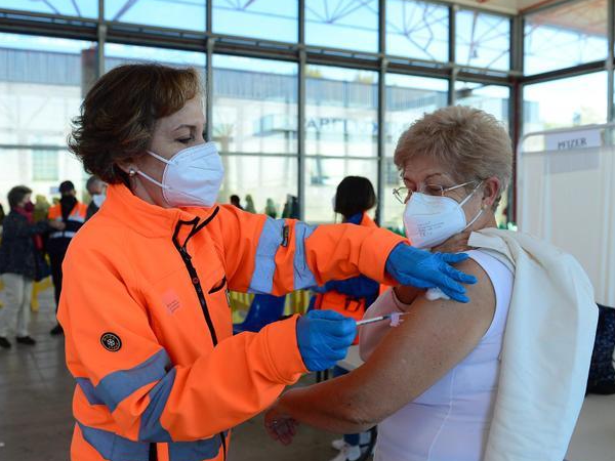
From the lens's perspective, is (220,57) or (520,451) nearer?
(520,451)

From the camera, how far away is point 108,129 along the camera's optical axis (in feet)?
3.59

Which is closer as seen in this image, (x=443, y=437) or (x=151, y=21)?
(x=443, y=437)

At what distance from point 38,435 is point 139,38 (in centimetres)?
688

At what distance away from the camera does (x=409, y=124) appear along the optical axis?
57.8 inches

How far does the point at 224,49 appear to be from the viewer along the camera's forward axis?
30.1 feet

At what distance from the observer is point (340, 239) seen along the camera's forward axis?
1.37 m

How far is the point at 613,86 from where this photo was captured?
1039cm

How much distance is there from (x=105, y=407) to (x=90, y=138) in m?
0.53

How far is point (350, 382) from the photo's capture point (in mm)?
1210

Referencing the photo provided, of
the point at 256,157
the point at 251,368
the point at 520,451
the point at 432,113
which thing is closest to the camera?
the point at 251,368

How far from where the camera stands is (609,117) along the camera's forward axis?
10453 millimetres

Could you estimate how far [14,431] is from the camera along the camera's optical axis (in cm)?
333

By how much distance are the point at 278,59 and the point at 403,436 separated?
9.04 m

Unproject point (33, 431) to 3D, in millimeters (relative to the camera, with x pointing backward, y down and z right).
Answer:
(-3344, 1244, -1689)

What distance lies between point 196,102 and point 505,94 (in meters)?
11.9

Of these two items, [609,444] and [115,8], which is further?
[115,8]

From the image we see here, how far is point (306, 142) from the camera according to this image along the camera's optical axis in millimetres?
9901

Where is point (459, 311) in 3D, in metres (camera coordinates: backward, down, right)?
(-1.14, 0.16, 0.29)

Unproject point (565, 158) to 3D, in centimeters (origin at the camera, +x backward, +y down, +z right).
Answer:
(-359, -44, 155)

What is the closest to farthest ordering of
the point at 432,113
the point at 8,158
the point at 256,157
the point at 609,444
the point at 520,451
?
the point at 520,451 < the point at 432,113 < the point at 609,444 < the point at 8,158 < the point at 256,157

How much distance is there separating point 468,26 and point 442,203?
11.0 m

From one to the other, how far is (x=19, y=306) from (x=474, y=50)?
9.54 m
